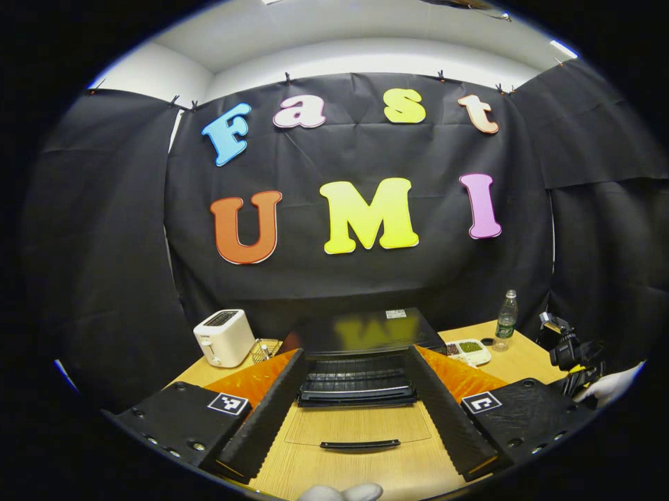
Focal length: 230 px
**The electric oven at column 362, row 348 — depth, in centimeters? A rough figure will do.**
Somewhere near 36cm.

**Check whether the distance from the camera to pixel column 296, row 135 exceeds 30cm. (yes/no)**
Yes.

**The divided snack tray at column 471, row 350: less than 100cm from camera? (yes/no)**
Yes.

**depth check: pixel column 537, row 251 vs the white toaster at column 224, row 337, which is farther**
Pixel column 537, row 251 lies farther out.

